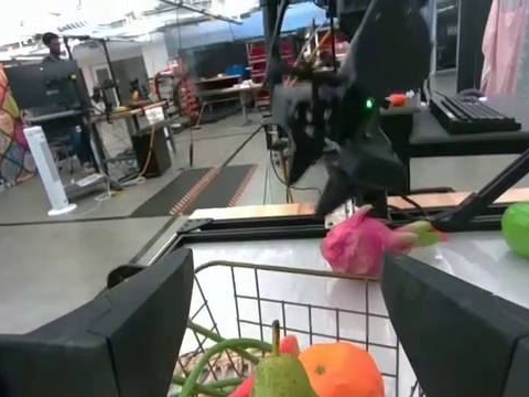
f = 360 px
The camera is separated from the green pear located at (280,373) by 0.229m.
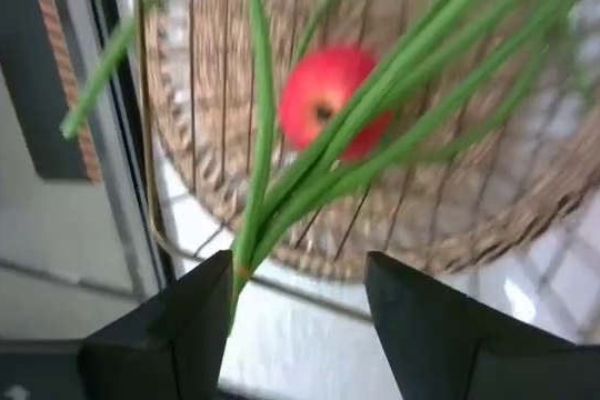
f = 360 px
The camera is separated from the red apple by 0.204m.
